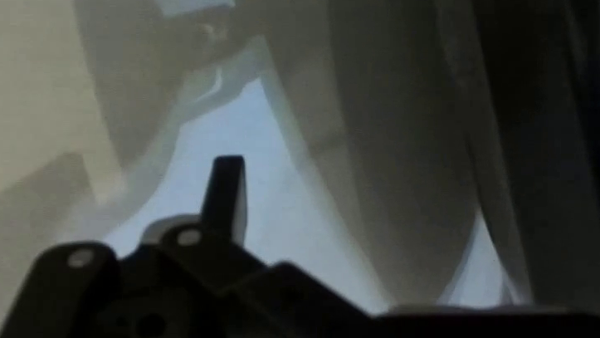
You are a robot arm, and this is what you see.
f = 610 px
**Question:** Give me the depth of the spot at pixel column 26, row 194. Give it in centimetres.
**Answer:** It's 19.2cm away.

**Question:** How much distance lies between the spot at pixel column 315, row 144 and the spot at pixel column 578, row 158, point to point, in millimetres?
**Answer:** That's roughly 187mm.

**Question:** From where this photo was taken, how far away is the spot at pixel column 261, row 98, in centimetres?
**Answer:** Roughly 27.7cm from the viewpoint.

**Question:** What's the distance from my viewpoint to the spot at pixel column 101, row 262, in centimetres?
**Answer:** 10.7cm.

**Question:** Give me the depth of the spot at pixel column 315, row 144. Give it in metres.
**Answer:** The camera is 0.311m from the spot at pixel column 315, row 144.

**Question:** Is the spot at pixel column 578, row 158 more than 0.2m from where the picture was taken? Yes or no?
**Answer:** no

